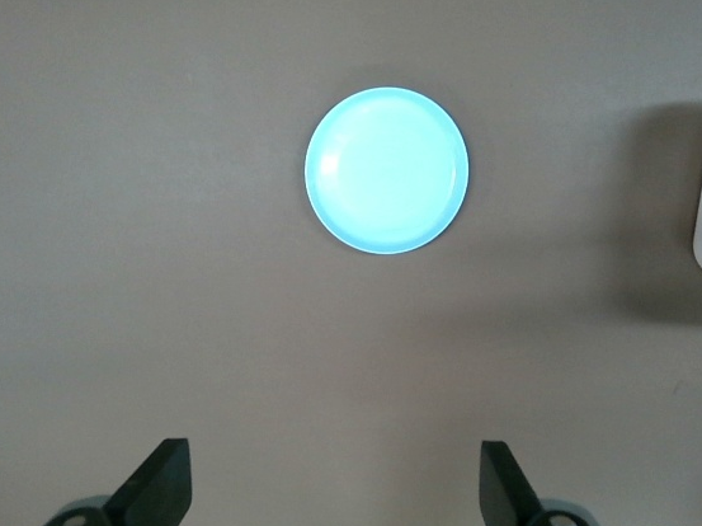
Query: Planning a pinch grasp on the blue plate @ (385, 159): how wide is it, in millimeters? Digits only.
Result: 186
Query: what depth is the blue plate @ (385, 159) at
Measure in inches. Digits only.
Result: 22.5
